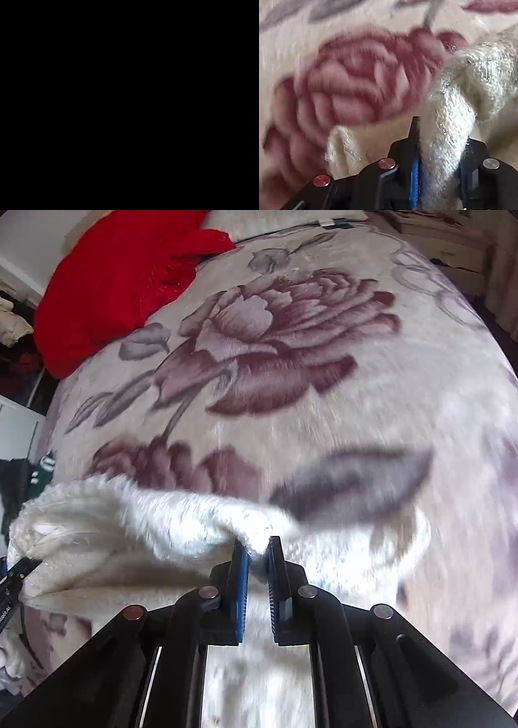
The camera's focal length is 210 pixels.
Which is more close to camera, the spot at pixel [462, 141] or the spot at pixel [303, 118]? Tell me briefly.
The spot at pixel [462, 141] is nearer.
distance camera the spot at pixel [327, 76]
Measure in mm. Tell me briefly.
About 349 millimetres from the camera.
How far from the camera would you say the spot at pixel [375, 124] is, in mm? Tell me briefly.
Around 305 millimetres.
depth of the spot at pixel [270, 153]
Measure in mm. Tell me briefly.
The camera is 319 millimetres from the spot at pixel [270, 153].
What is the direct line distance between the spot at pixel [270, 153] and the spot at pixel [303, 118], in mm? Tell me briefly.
They're about 90 millimetres apart.
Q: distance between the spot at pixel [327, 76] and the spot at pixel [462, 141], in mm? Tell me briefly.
About 297 millimetres, straight-line.
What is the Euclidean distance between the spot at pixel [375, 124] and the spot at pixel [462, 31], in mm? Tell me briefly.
Approximately 216 millimetres.
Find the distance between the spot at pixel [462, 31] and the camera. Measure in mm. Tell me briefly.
Its depth is about 341 millimetres.
